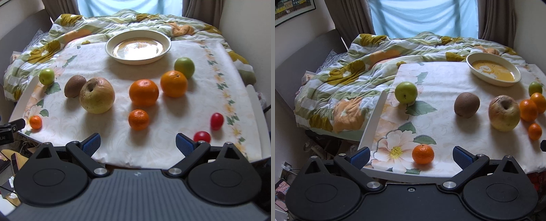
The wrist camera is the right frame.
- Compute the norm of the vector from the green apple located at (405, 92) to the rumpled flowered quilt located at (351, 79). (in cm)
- 71.5 cm
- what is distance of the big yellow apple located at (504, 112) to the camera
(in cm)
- 18.5 cm
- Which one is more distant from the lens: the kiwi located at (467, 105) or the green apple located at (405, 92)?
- The green apple
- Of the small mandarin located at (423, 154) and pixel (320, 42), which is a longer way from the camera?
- Pixel (320, 42)
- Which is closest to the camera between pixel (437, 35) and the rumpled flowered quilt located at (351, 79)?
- The rumpled flowered quilt located at (351, 79)
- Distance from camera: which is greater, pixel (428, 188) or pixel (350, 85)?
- Pixel (350, 85)
